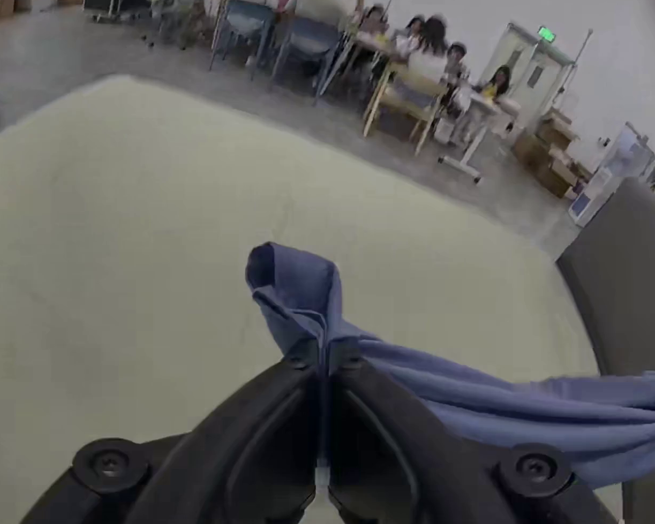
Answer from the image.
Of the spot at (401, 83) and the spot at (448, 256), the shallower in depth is the spot at (448, 256).
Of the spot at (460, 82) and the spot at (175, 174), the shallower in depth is the spot at (175, 174).
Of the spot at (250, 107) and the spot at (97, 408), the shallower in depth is the spot at (97, 408).
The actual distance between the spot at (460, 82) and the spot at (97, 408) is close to 3.6 m.
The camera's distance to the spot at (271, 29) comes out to 2.4 m.
